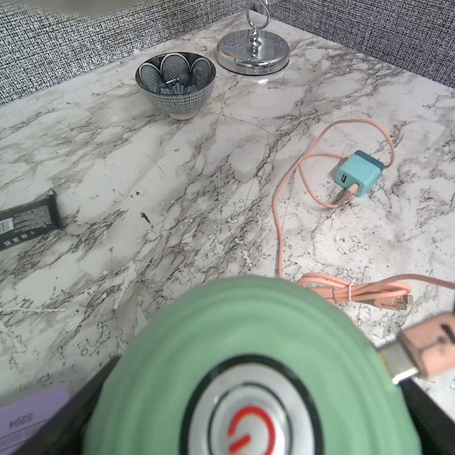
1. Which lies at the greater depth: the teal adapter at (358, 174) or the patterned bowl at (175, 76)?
The patterned bowl, I'd say.
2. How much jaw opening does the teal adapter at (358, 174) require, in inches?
That'd be about 2 inches.
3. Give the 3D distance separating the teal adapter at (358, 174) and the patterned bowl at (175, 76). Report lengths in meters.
Roughly 0.31 meters in a straight line.
